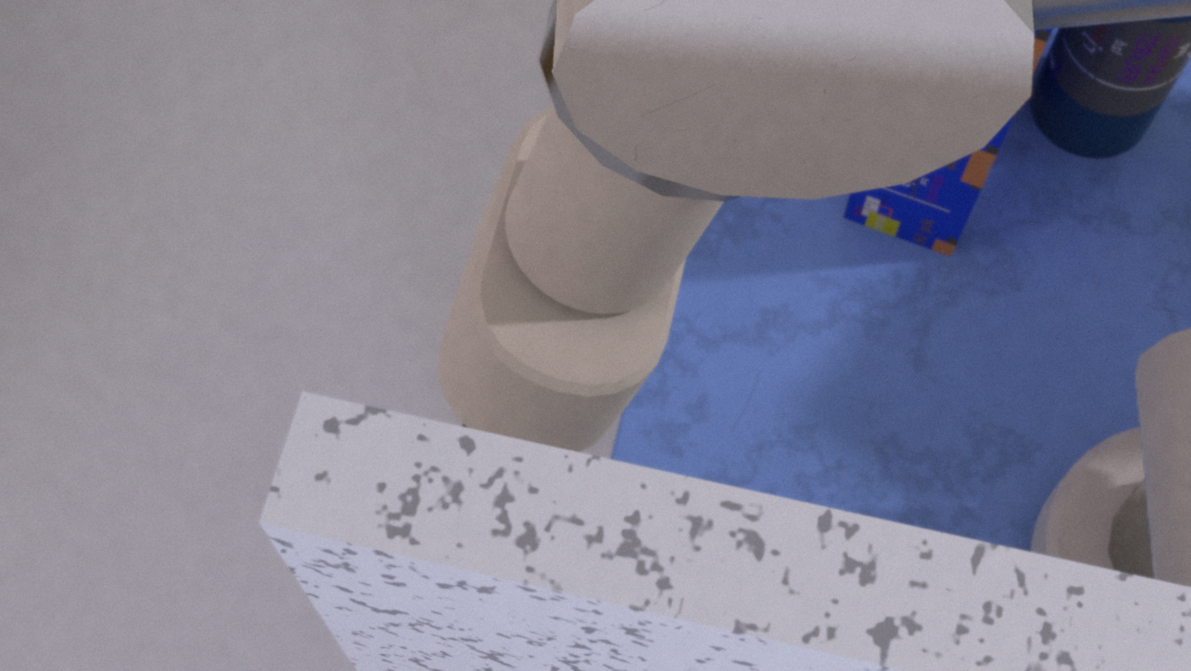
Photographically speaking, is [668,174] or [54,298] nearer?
[668,174]

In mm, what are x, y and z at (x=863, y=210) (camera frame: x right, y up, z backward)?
(128, 59, -761)

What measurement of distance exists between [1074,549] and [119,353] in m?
1.276

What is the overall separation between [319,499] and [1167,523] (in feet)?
1.411

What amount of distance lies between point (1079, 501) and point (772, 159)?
1.311 ft

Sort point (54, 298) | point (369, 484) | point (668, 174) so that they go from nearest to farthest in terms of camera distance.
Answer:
point (369, 484) < point (668, 174) < point (54, 298)

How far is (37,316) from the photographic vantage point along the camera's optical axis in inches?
68.64

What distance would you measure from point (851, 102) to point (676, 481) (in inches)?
4.66

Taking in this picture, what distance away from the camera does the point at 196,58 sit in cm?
187.8

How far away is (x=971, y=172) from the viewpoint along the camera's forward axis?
696 mm

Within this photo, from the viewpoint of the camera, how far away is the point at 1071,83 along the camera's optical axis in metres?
0.748

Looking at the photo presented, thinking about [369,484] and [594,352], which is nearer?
[369,484]

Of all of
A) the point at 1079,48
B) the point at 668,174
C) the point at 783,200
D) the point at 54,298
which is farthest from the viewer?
the point at 54,298

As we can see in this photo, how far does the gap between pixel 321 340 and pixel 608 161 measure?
139.7 centimetres

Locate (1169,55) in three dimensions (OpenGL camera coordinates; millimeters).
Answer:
(254, 124, -706)

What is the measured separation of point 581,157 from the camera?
39.0 cm

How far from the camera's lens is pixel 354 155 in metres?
1.824

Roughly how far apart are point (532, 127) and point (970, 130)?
175 mm

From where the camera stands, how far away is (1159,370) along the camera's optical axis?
23.29 inches

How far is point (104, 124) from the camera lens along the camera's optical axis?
184.1 cm

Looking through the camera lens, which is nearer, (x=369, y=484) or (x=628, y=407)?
(x=369, y=484)

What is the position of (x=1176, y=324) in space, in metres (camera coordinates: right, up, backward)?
(0.274, 0.005, -0.751)

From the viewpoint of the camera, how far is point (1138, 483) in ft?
2.241
